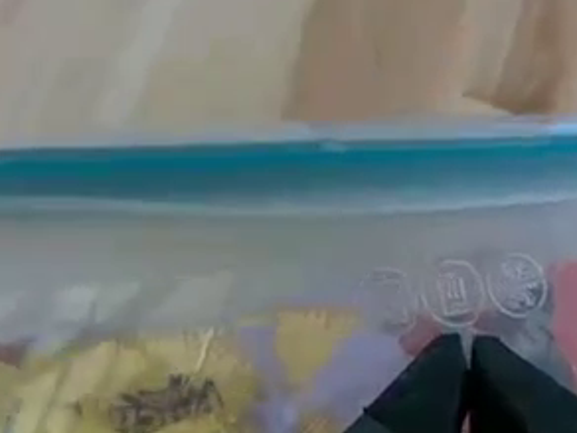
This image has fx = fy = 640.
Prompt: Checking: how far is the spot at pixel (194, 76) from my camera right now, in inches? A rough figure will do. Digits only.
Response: 7

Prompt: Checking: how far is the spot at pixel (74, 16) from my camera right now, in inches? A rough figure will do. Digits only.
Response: 7

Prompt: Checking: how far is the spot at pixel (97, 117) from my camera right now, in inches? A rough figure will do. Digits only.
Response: 7

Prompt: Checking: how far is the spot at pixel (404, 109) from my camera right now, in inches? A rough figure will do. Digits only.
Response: 8

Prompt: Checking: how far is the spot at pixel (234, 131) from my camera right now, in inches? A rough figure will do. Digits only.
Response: 7

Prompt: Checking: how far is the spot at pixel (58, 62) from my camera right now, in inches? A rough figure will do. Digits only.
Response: 7

